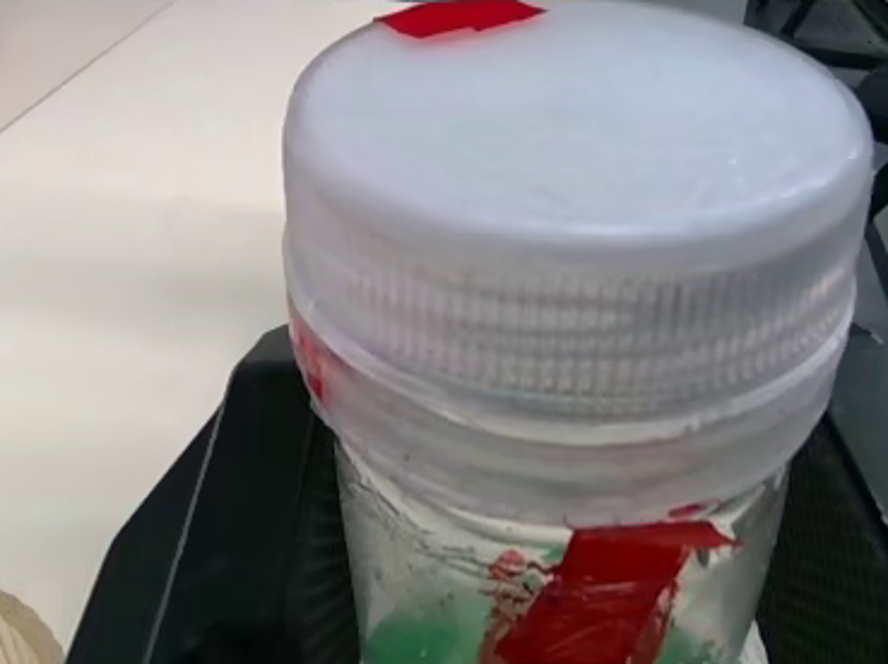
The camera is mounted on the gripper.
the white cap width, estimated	3.6 centimetres
